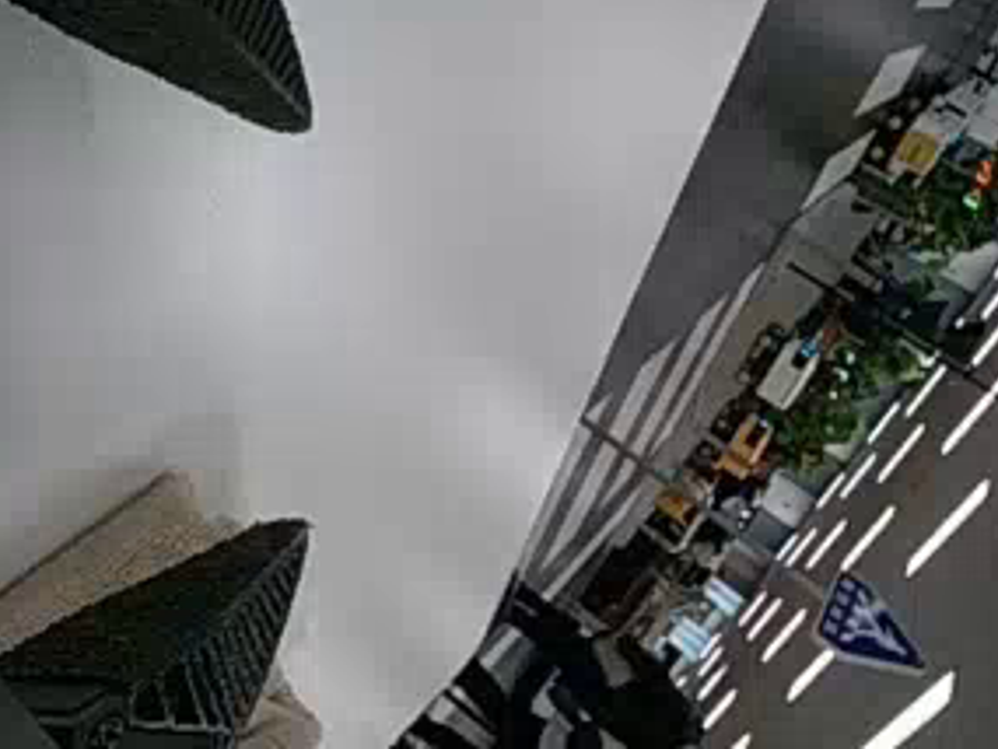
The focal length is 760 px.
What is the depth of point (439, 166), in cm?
30.1
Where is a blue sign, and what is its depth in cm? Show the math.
Position in the image: (863, 635)
Edges: (830, 597), (907, 674)
Size in pixels = √((907 − 830)² + (674 − 597)²) = 109 px
True size ≈ 44.6 cm
Depth = focal length × true size ÷ size in pixels = 760 × 44.6 ÷ 109 = 311.0 cm
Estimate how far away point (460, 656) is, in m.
0.851
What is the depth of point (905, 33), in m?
5.589
